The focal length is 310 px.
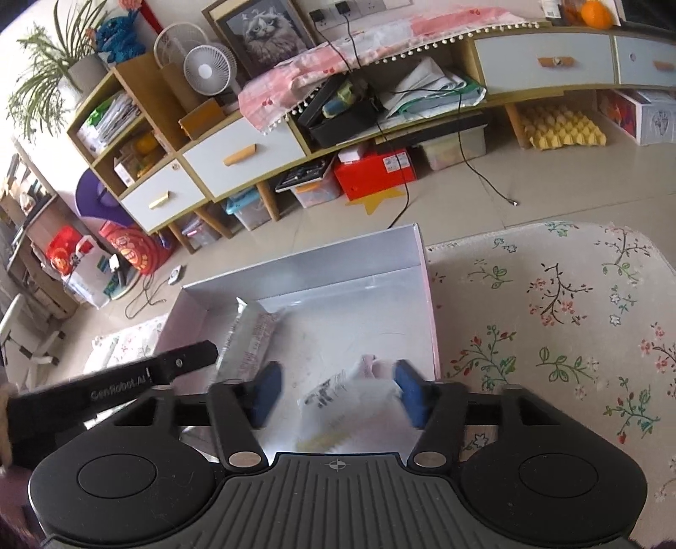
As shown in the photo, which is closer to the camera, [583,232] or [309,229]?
[583,232]

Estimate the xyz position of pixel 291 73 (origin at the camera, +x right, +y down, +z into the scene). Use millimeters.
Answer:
(-128, -592, 699)

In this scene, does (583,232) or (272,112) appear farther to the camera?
(272,112)

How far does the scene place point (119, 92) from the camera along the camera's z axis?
683 millimetres

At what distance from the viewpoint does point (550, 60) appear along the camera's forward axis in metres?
0.523

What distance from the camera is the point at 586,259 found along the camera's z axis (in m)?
0.192

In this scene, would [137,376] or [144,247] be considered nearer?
[137,376]

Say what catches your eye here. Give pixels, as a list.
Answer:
- blurred white snack packet (338, 401)

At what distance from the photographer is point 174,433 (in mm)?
64

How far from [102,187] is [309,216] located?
914mm

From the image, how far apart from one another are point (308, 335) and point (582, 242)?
24.8cm

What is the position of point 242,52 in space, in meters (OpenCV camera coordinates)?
(-0.322, -0.801, 0.798)

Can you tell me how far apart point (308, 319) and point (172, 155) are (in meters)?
0.919

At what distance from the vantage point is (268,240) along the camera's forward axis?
1047 mm

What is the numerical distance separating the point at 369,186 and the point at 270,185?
13.22 inches

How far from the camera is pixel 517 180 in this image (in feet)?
2.391

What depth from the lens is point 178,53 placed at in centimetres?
74.7

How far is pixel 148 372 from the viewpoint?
0.135 metres
